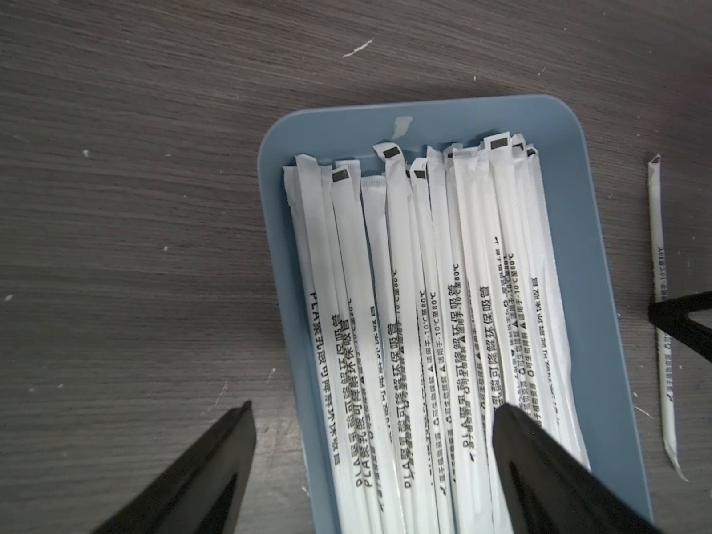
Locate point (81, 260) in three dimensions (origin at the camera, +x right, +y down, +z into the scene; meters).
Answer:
(-0.137, -0.003, 0.154)

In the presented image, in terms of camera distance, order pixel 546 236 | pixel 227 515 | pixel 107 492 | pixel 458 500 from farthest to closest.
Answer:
pixel 546 236 > pixel 458 500 > pixel 107 492 > pixel 227 515

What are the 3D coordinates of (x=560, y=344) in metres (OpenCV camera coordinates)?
(0.141, 0.050, 0.202)

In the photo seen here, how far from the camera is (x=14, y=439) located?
0.146 m

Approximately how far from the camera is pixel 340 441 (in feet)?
0.552

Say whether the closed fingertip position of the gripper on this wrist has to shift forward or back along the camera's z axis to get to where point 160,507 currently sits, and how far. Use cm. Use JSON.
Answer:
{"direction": "back", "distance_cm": 3.0}

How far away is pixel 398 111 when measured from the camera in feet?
0.508

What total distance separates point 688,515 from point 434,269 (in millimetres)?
289

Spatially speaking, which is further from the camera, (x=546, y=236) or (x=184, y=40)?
(x=546, y=236)

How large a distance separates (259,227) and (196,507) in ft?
0.410

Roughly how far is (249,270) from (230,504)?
0.108 meters

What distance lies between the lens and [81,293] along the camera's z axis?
153 millimetres

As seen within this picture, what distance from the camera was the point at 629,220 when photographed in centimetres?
23.2

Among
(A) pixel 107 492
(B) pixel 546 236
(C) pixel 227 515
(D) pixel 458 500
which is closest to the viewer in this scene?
(C) pixel 227 515

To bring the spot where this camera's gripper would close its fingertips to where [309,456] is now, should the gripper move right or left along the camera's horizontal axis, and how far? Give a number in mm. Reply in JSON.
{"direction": "left", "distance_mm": 28}

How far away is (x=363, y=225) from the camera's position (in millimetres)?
175

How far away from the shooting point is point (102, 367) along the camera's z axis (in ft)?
0.506

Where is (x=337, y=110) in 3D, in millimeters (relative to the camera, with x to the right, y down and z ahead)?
(-9, -72, 144)

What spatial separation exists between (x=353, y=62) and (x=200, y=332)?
0.580 feet

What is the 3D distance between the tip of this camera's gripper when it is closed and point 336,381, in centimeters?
7.4

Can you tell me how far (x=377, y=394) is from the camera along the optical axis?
17.3 cm

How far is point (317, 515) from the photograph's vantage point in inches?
6.41

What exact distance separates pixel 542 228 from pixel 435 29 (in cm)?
14.9

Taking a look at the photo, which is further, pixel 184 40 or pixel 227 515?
pixel 184 40

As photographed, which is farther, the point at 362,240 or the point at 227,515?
the point at 362,240

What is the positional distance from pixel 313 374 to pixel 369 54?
0.190 metres

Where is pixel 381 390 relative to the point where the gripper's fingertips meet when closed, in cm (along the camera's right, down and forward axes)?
(1.2, 1.9, 7.8)
